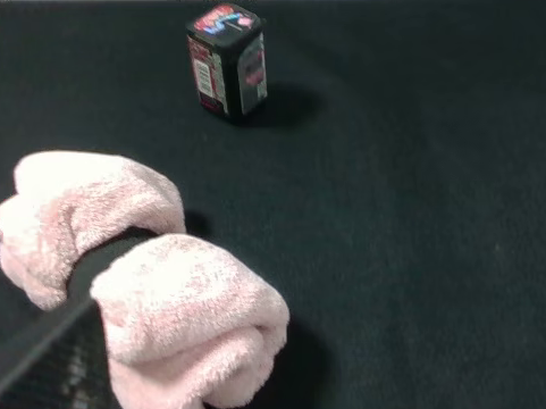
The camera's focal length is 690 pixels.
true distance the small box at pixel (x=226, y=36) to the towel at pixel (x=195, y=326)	23 cm
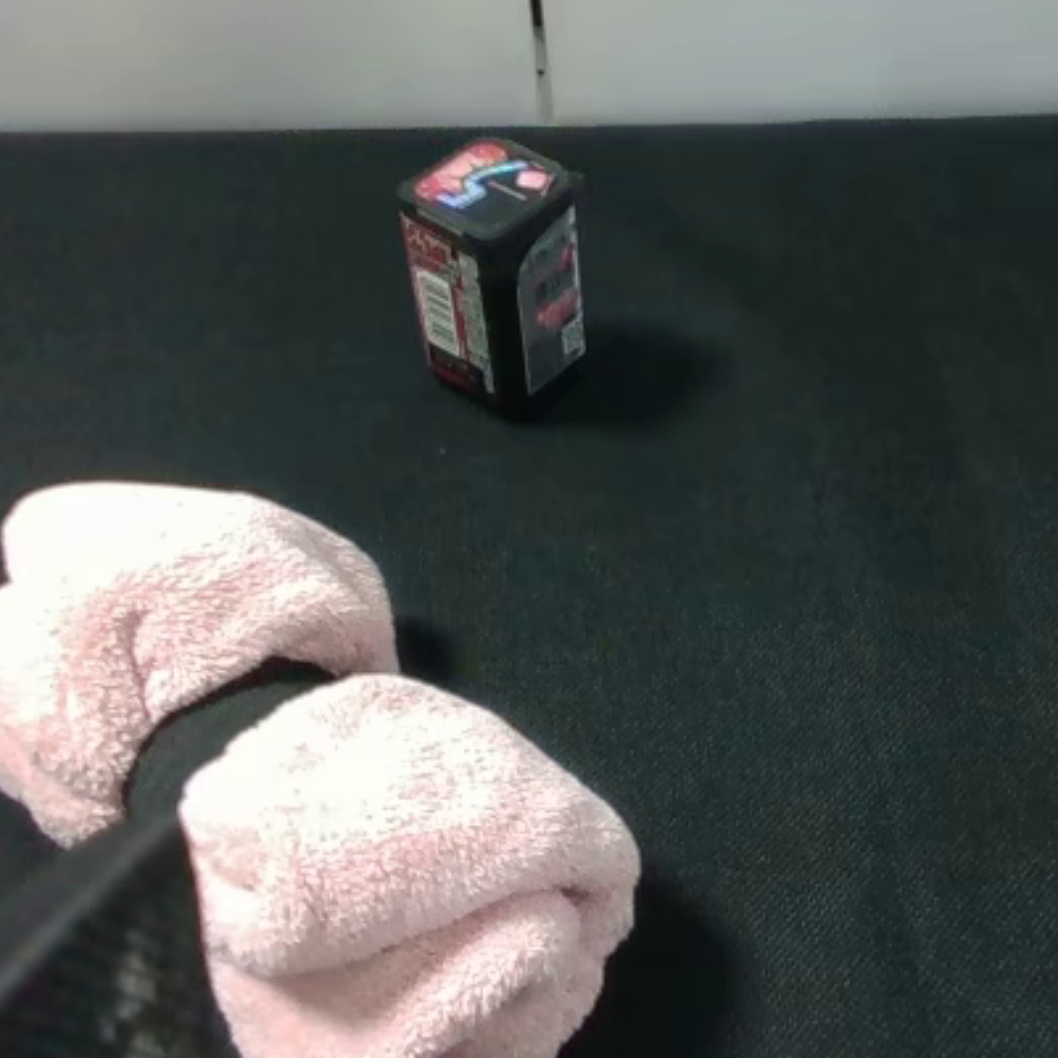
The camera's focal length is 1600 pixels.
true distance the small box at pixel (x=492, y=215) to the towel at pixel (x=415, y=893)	23 cm
